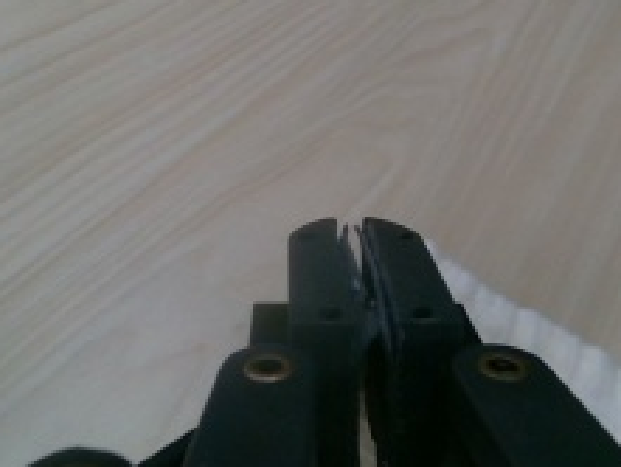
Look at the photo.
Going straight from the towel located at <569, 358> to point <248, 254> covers 122 mm.
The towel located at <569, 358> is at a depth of 224 mm.
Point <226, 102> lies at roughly 245 mm from the camera.
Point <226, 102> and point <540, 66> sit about 178 mm from each other.
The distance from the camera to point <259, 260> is 209 mm.
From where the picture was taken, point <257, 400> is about 66 mm away.
